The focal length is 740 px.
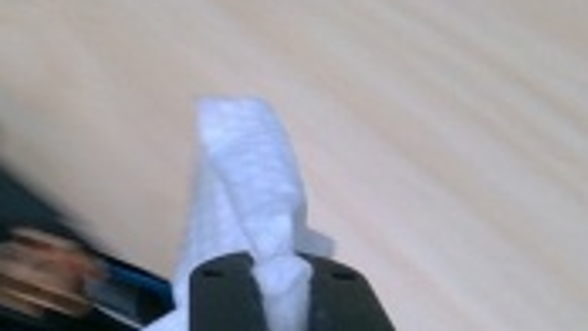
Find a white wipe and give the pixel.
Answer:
[251,177]

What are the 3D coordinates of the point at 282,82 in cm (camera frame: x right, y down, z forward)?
(-0.5, -2.7, 25.4)

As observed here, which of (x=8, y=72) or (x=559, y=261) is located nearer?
(x=559, y=261)

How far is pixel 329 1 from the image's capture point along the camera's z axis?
0.284 meters

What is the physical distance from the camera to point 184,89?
0.250 metres

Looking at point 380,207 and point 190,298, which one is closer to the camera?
point 190,298

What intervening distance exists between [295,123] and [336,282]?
149 millimetres

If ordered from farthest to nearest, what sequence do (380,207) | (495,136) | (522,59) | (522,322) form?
(522,59)
(495,136)
(380,207)
(522,322)

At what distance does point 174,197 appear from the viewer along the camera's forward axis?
0.219m

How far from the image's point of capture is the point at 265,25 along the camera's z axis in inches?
10.80

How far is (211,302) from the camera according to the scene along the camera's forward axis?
0.086 m

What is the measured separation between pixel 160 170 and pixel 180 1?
0.084m

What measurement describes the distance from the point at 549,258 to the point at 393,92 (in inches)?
2.94

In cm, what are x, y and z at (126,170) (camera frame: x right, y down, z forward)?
(-5.2, 0.2, 22.5)

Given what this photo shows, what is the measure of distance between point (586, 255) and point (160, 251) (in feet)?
0.388

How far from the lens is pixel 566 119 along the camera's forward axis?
248 mm

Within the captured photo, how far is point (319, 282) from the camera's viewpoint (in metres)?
0.096

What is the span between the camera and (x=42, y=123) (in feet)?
0.778
